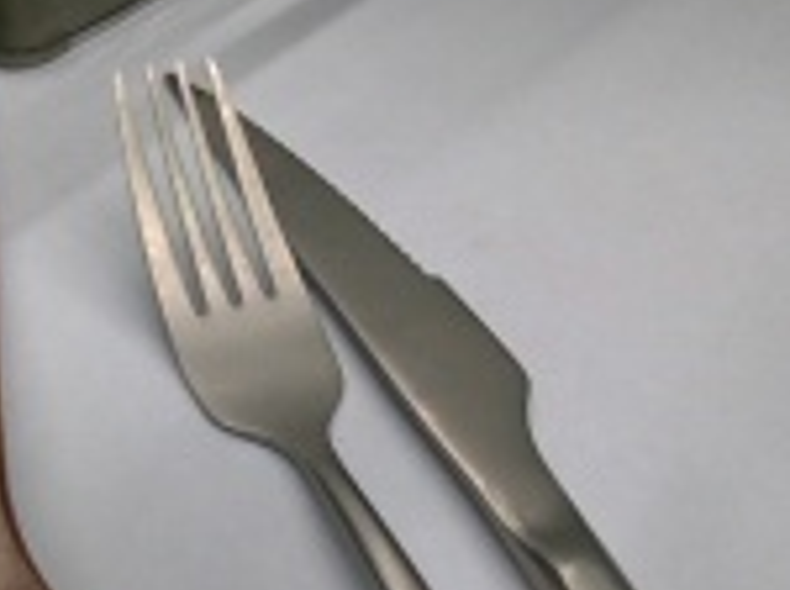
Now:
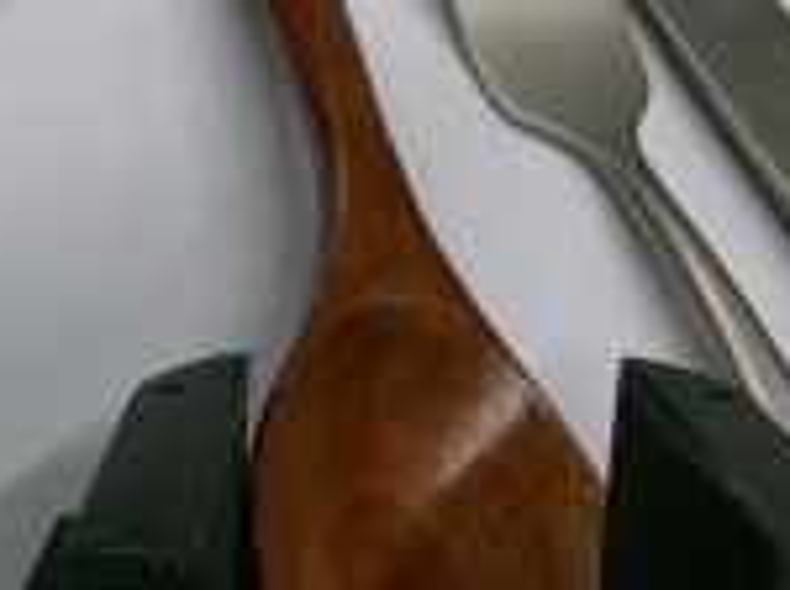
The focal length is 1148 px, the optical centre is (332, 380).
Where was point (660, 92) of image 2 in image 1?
[354, 385]
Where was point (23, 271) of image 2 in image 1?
out of view
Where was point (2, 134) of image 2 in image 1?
out of view
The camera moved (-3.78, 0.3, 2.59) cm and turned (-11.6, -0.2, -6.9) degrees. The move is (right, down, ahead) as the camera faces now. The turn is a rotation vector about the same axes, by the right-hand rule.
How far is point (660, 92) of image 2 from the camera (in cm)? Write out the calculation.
Same point in image 1: (354, 385)
Lens distortion: small
Corrected for the turn = (354, 385) rotated by (11.6, 0.2, 6.9) degrees = (372, 153)
Parallax in x = 372 - 660 = -288 px
Pixels from centre = 372 - 332 = 40 px
Depth = (focal length * move right - pixels from centre * move ahead) / parallax = (1148 * (-3.78) - 40 * 2.59) / (-288) = (-4339.44 - 103.6) / (-288) = -4443.04 / (-288) = 15.4 cm
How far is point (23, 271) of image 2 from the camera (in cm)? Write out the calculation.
Same point in image 1: out of view, so can't triangulate
Depth by eye ~ 12.4 cm
